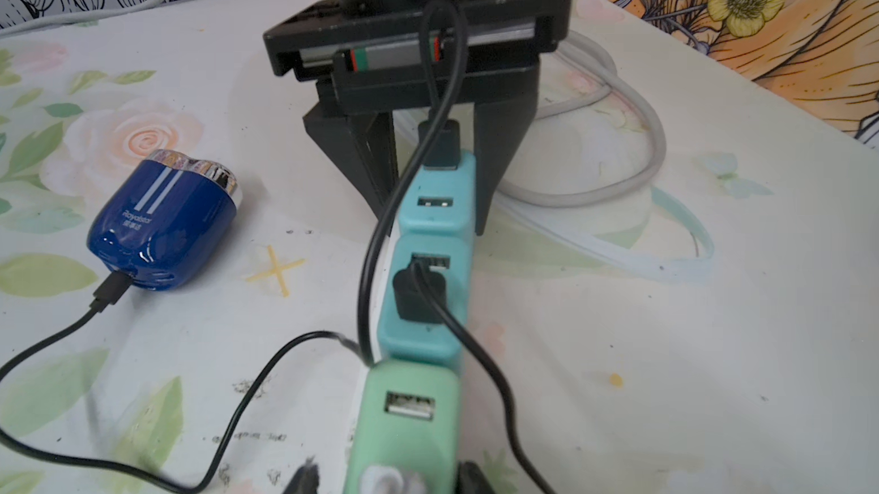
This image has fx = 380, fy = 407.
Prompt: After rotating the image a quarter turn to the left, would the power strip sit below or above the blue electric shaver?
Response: Above

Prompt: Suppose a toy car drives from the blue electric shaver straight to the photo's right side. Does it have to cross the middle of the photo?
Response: Yes

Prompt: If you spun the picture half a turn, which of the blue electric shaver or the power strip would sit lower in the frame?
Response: The blue electric shaver

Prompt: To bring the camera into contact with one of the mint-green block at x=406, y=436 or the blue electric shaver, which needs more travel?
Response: The blue electric shaver

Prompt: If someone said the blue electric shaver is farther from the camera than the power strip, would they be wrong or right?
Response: Right

